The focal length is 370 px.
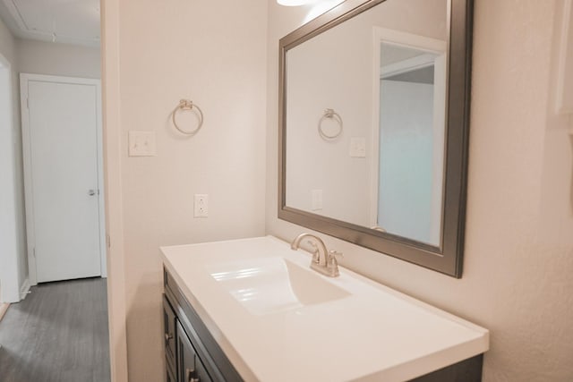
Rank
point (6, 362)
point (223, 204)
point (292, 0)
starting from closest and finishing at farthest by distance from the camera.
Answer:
1. point (292, 0)
2. point (223, 204)
3. point (6, 362)

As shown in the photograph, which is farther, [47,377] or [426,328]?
[47,377]

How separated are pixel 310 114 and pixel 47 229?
3.38 m

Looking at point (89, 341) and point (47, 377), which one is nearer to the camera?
point (47, 377)

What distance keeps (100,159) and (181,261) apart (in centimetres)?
298

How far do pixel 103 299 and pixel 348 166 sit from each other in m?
2.97

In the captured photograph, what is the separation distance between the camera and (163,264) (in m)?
1.71

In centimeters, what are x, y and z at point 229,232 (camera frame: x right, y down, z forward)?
(-29, 21, 190)

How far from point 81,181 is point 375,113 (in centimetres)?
357

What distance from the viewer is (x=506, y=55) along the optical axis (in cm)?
82

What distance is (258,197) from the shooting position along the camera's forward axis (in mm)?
1957

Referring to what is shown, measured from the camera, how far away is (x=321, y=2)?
1476 mm

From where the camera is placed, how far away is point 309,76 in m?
1.61

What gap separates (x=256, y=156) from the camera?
1.94 meters

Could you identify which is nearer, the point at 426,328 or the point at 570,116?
the point at 570,116

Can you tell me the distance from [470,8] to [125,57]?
1.37m

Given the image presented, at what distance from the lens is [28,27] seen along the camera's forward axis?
129 inches

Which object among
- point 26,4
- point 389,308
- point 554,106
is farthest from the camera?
point 26,4

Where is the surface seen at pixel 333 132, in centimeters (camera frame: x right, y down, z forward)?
(19, -23, 147)

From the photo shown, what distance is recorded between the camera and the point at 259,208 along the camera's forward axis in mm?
1965

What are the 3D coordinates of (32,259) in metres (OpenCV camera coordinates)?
(-2.53, 0.69, 3.71)

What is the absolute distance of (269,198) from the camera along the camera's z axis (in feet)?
6.36

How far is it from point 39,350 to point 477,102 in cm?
291
